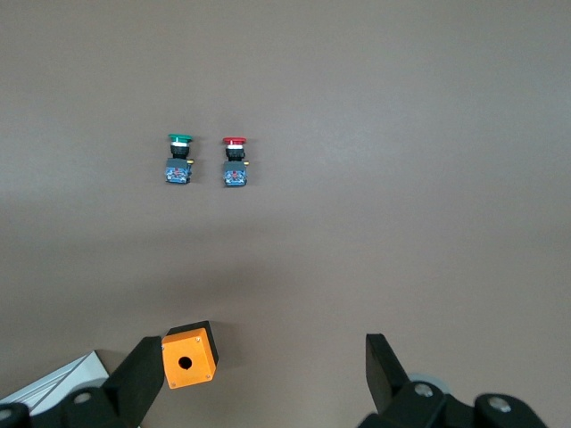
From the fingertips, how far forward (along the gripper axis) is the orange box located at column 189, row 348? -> 0.370 metres
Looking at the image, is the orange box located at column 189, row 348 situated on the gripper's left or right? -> Left
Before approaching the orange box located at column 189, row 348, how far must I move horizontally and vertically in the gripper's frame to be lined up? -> 0.143 metres left, 0.198 metres down
